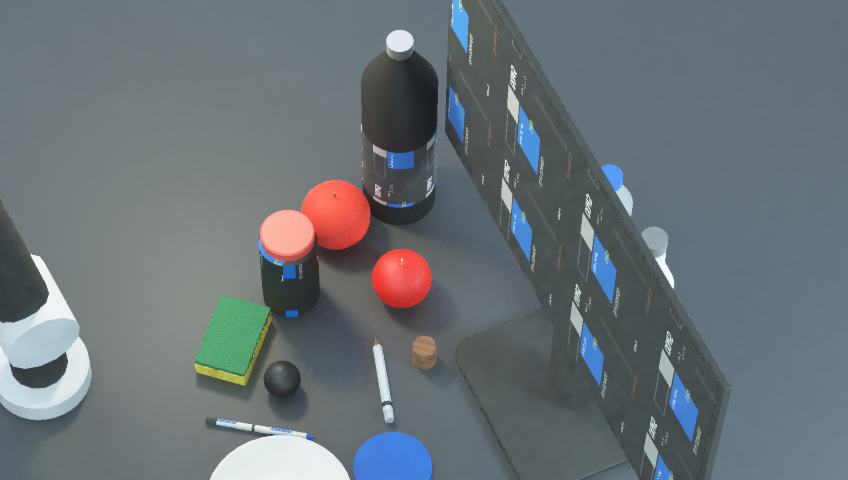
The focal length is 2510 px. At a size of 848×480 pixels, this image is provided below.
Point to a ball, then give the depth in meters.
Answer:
(282, 379), 2.856 meters

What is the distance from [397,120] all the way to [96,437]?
49.9 centimetres

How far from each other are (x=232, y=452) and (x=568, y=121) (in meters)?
0.616

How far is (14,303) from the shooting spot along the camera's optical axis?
2.684 meters

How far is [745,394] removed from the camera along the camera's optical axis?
2898 mm

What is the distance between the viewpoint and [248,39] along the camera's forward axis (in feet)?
10.376

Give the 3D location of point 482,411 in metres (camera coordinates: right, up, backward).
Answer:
(0.067, -0.197, -2.877)

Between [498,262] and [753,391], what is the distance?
0.340 m

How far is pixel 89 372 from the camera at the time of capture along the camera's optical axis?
288.0cm

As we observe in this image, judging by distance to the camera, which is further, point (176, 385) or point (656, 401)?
point (176, 385)

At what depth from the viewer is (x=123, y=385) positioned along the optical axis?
2895 mm

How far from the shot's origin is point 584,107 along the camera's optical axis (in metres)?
3.112

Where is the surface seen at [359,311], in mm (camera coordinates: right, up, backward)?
(-76, -84, -2952)

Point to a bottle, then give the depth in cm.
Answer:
[399,132], 285.0 cm

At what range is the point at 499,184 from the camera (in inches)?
109.18

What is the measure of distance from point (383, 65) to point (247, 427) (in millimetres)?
442

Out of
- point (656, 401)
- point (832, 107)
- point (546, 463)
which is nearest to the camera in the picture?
point (656, 401)

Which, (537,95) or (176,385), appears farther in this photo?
(176,385)

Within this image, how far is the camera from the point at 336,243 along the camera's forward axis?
116.33 inches
